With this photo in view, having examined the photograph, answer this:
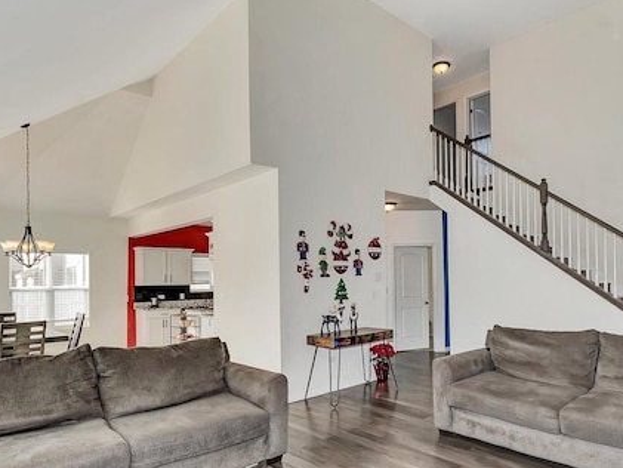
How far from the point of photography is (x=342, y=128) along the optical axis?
18.6 ft

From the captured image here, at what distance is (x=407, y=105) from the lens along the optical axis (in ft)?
21.5

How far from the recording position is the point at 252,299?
546 centimetres

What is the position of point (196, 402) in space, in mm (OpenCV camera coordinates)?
(-828, 1230, 3314)

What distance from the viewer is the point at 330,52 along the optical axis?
18.6 ft

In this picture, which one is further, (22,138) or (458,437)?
(22,138)

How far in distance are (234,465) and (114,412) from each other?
87 cm

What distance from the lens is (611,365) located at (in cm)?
316

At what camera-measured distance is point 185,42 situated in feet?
20.1

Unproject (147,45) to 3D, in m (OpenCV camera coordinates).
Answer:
(-1.75, -2.04, 5.29)

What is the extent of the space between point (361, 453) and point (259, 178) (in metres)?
3.27

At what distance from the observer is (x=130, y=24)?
4.35 meters

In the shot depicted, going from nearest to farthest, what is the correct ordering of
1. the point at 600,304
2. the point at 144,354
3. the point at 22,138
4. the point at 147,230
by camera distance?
1. the point at 144,354
2. the point at 600,304
3. the point at 22,138
4. the point at 147,230

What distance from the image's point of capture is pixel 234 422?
299 centimetres

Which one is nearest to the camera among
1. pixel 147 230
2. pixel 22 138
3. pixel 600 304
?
pixel 600 304

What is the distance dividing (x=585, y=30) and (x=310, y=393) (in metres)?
6.15

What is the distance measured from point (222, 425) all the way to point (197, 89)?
174 inches

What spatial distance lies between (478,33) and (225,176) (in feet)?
15.1

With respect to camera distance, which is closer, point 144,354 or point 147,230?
point 144,354

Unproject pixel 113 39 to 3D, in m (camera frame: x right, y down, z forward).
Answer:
(-1.76, -1.74, 4.43)

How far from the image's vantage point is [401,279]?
26.2 ft

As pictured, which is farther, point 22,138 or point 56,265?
point 56,265

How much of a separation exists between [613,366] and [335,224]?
330 cm
